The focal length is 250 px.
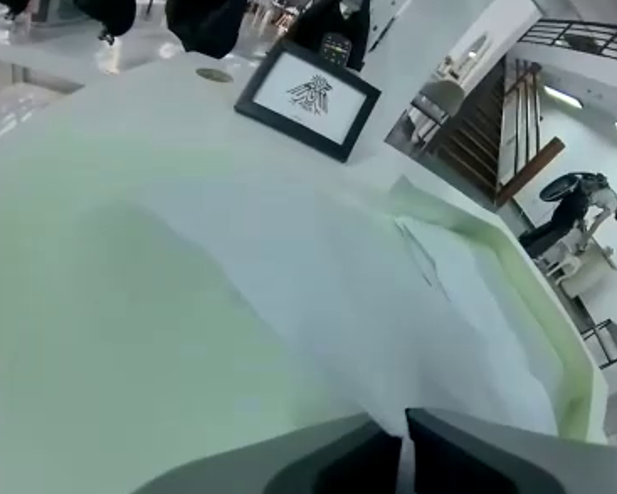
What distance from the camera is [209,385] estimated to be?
107 mm

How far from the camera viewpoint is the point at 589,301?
1.84 meters

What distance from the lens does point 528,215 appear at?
3146 millimetres

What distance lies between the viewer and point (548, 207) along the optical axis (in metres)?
2.82

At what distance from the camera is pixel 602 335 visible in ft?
4.87

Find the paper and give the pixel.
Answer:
(412,308)

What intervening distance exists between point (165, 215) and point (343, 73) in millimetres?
286

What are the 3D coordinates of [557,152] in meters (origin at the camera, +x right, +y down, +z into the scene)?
(2.877, -1.352, 2.088)

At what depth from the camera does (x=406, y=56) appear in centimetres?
76.4

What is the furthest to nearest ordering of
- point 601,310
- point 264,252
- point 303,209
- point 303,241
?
point 601,310 → point 303,209 → point 303,241 → point 264,252

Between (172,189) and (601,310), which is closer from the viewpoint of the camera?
(172,189)

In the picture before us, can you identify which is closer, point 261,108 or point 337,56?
point 261,108

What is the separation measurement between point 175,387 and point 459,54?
11.977 feet

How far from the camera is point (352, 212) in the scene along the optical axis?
0.818 ft

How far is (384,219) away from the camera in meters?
0.26

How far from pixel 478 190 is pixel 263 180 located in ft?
11.09

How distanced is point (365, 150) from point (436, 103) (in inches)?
83.12

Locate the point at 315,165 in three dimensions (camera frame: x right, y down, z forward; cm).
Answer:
(0.5, -9.3, 29.5)
